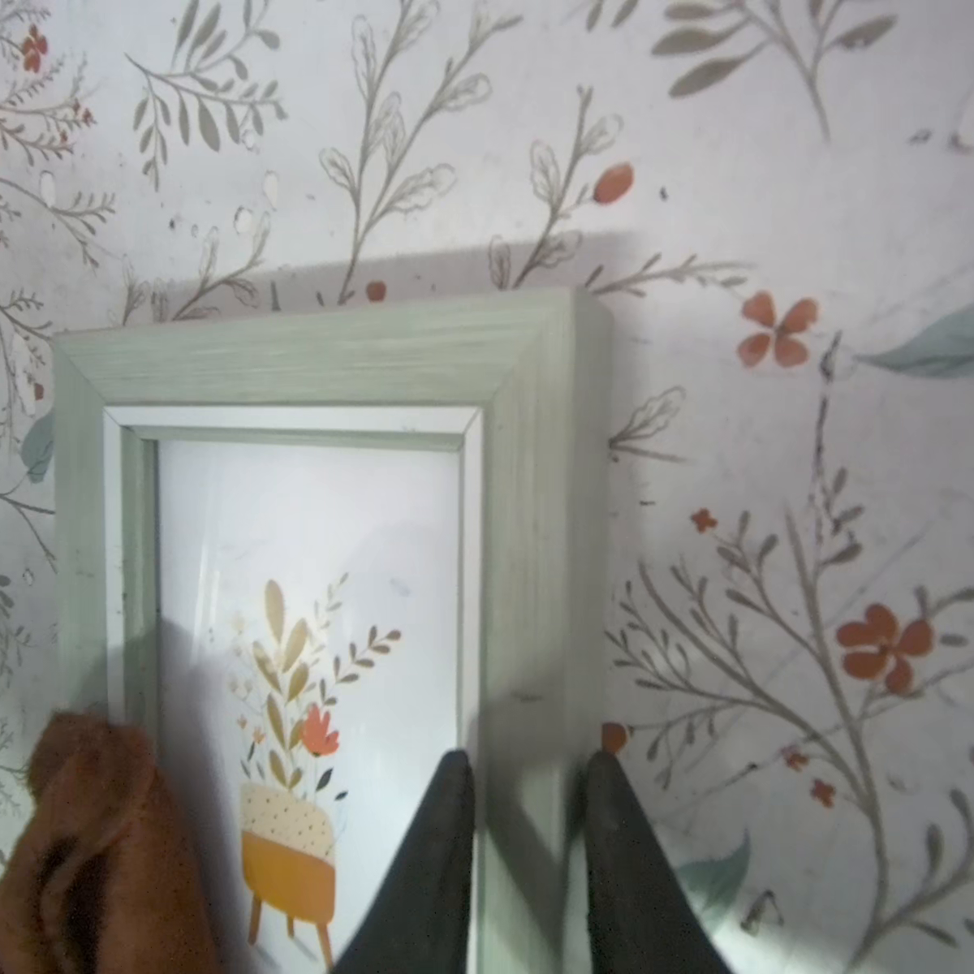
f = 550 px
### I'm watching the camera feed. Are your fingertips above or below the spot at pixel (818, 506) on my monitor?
In the image, the fingertips are below the spot at pixel (818, 506).

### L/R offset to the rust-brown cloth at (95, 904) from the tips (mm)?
Approximately 105 millimetres left.

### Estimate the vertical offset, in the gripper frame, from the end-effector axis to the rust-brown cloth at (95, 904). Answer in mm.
It's 56 millimetres down in the gripper's frame.

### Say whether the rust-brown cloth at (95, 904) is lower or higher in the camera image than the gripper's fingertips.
The rust-brown cloth at (95, 904) is lower in the camera image.

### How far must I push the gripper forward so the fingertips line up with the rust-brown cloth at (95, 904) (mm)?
Around 11 millimetres forward.

